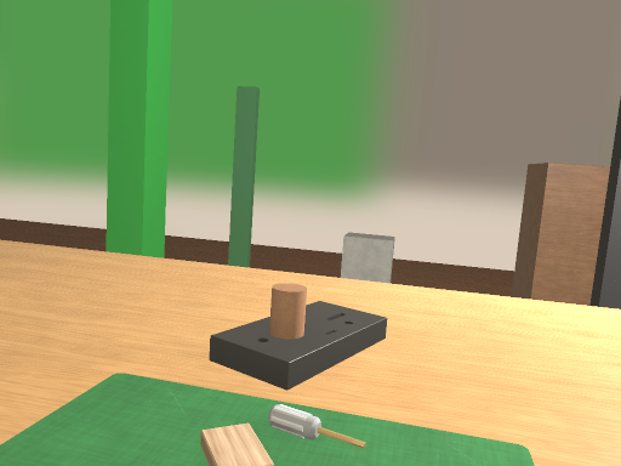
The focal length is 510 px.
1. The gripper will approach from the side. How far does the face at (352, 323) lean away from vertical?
89 deg
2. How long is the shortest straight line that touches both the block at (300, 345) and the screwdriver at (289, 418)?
6.3 centimeters
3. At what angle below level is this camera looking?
8 deg
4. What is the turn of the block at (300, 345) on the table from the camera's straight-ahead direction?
34 deg
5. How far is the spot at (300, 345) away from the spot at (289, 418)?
13.7 centimeters
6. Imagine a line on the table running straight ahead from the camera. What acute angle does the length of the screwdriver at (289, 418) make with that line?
62 deg
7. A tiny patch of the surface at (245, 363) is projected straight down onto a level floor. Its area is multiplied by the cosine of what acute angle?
90 deg
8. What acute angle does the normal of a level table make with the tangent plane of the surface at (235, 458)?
90 deg
